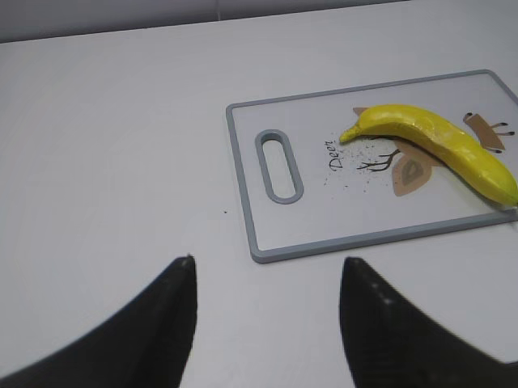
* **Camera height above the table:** 328 millimetres
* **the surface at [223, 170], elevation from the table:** 0 millimetres
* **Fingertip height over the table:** 212 millimetres
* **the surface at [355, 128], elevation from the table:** 19 millimetres
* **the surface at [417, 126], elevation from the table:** 34 millimetres
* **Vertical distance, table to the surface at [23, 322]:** 0 millimetres
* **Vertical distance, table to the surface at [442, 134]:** 35 millimetres
